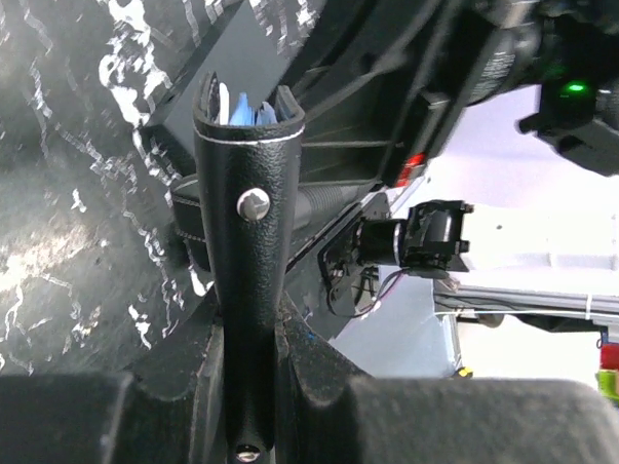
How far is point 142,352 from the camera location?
32.9 cm

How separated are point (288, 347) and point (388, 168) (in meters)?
0.146

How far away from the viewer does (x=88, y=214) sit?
11.47 inches

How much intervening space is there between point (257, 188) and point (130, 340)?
11.00 inches

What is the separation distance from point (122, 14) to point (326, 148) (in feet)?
0.710

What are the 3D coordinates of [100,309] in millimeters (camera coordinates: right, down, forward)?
(-149, 55, 299)

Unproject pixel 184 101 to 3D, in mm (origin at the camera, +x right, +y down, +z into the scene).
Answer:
(-96, -100, 332)

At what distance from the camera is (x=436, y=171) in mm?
835

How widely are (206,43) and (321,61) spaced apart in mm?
223

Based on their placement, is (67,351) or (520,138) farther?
(520,138)

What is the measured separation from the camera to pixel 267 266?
0.096 meters

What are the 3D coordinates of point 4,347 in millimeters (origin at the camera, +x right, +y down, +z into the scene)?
(-183, 70, 245)

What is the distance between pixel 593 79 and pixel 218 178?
241 millimetres

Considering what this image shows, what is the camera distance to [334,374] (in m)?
0.077

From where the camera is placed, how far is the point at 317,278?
0.539 metres

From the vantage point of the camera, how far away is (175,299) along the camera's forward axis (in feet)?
1.171

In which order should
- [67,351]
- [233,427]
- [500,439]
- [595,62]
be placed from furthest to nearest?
[67,351]
[595,62]
[233,427]
[500,439]

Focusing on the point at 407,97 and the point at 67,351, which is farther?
the point at 67,351

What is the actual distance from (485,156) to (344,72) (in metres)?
0.668

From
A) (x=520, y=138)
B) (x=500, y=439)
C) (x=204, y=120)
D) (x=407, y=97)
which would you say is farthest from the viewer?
(x=520, y=138)

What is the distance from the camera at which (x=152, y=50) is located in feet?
1.105

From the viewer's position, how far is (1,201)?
0.244m
